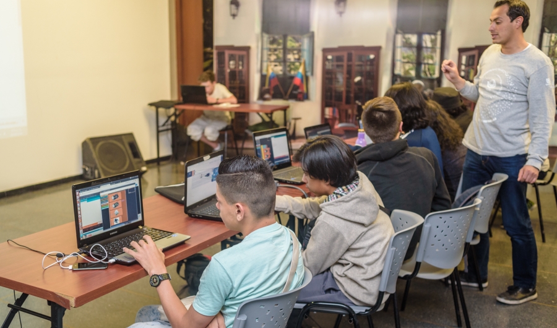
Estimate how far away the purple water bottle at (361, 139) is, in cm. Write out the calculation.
Edges: (363, 129), (360, 146)
Actual size: about 13.4 cm
Size in pixels = sqrt((363 - 360)^2 + (146 - 129)^2) = 17 px
Focal length: about 490 px
Depth = focal length * actual size / size in pixels = 490 * 13.4 / 17 = 386.2 cm
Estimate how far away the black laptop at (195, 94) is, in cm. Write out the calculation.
Edges: (181, 94), (206, 94)
Actual size: about 33.6 cm
Size in pixels = 206 - 181 = 25 px
Depth = focal length * actual size / size in pixels = 490 * 33.6 / 25 = 658.6 cm
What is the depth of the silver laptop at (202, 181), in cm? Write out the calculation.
Edges: (213, 152), (210, 219)
Actual size: about 33.9 cm
Size in pixels = sqrt((213 - 210)^2 + (219 - 152)^2) = 67 px
Depth = focal length * actual size / size in pixels = 490 * 33.9 / 67 = 247.9 cm
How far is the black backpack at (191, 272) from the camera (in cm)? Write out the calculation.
Edges: (197, 253), (179, 296)
Actual size: about 28.4 cm
Size in pixels = sqrt((197 - 179)^2 + (296 - 253)^2) = 47 px
Depth = focal length * actual size / size in pixels = 490 * 28.4 / 47 = 296.1 cm
